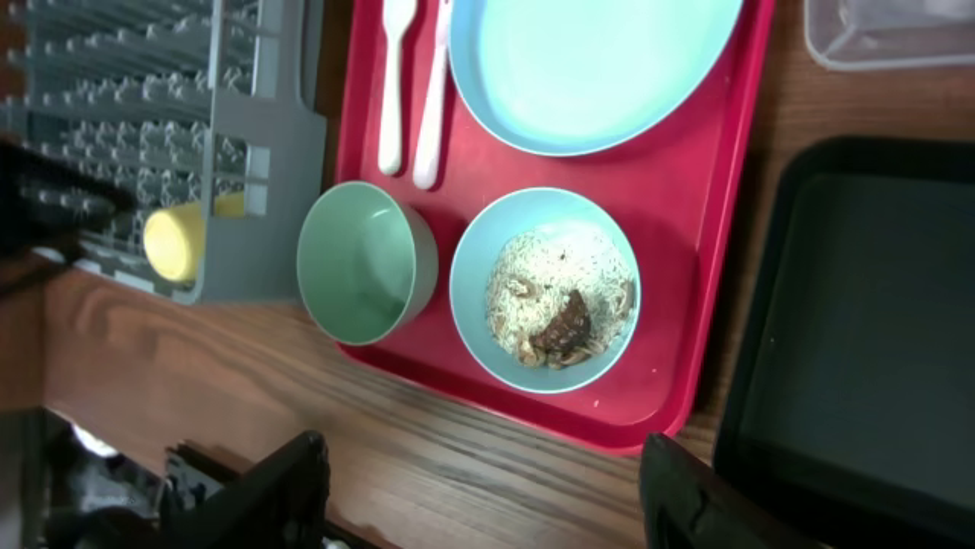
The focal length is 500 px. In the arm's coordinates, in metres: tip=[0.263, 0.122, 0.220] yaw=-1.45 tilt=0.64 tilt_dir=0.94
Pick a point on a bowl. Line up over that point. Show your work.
Bowl: pixel (367, 246)
Going straight down, the gripper lands at: (667, 328)
Offset right in the picture ~ -0.233 m
Offset up in the picture ~ 0.053 m
Picture right, in the arm's axes = (cos(yaw), sin(yaw)) = (cos(-1.45), sin(-1.45)) = (0.121, -0.993)
Picture up, in the arm's axes = (-sin(yaw), cos(yaw)) = (0.993, 0.121)
Move = offset right * picture right + offset up * picture up = -0.233 * (0.121, -0.993) + 0.053 * (0.993, 0.121) = (0.024, 0.238) m
Target = tip + move = (0.263, 0.122) + (0.024, 0.238) = (0.287, 0.360) m
Distance to move = sqrt(0.024**2 + 0.238**2) = 0.239 m
Already lined up (within 0.02 m)? 0.239 >= 0.02, so no
